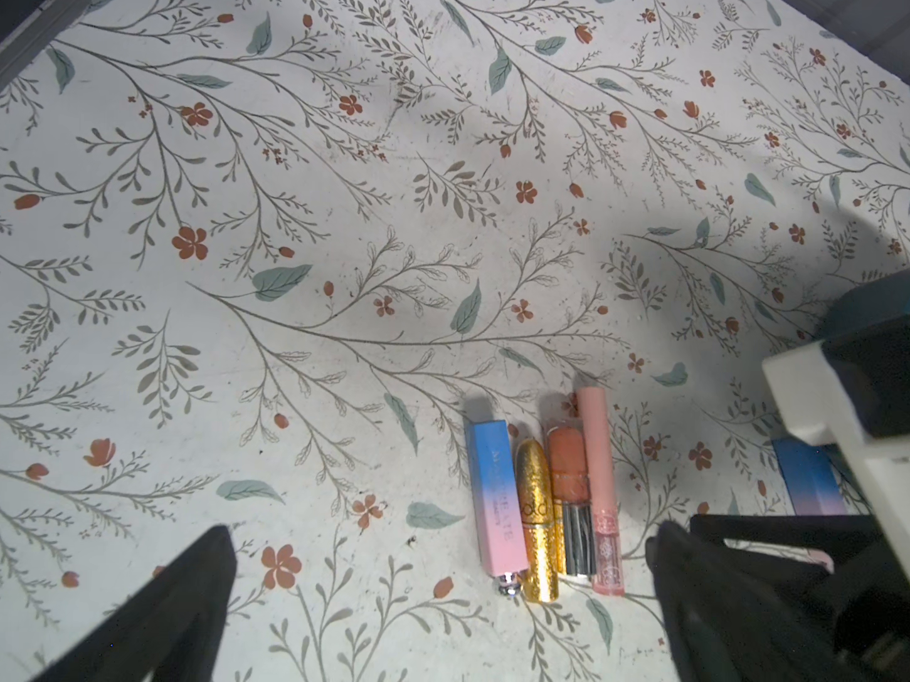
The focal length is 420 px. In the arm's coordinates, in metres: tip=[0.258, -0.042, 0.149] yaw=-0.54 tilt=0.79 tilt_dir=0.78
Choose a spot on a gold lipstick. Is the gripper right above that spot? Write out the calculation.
Gold lipstick: pixel (538, 589)
Going straight down, the gripper lands at: (374, 485)
Error right in the image ≈ 0.084 m
Error up in the image ≈ -0.047 m
Image right, in the arm's axes = (cos(yaw), sin(yaw)) = (cos(-0.54), sin(-0.54)) = (0.858, -0.514)
Image up, in the arm's axes = (-sin(yaw), cos(yaw)) = (0.514, 0.858)
Move = error right × image right + error up × image up = 0.084 × (0.858, -0.514) + (-0.047) × (0.514, 0.858) = (0.048, -0.084) m
Target = tip + move = (0.258, -0.042) + (0.048, -0.084) = (0.306, -0.126) m
Distance to move = √(0.048² + (-0.084)²) = 0.097 m
Lined up (within 0.02 m)? 0.097 ≥ 0.02, so no
